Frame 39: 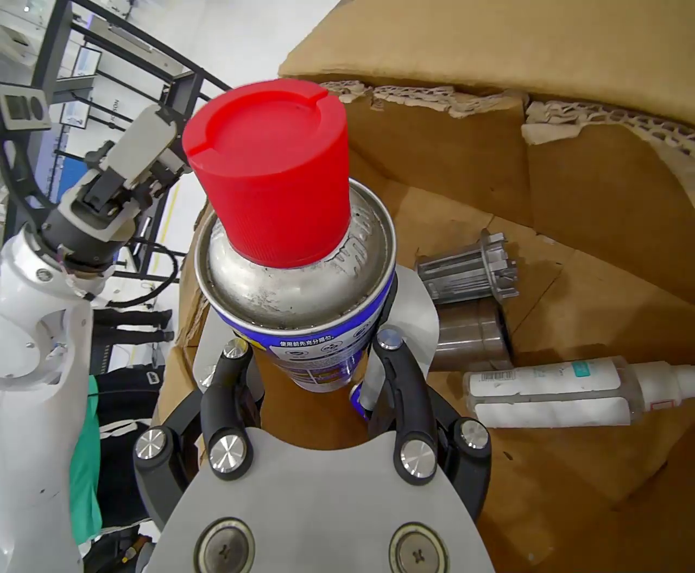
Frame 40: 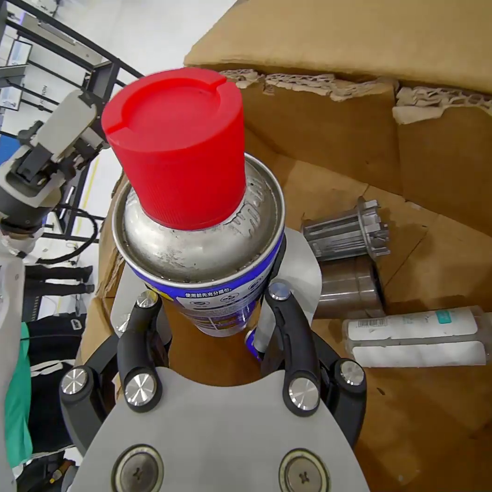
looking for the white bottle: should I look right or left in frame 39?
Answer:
right
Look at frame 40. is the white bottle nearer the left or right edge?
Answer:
right
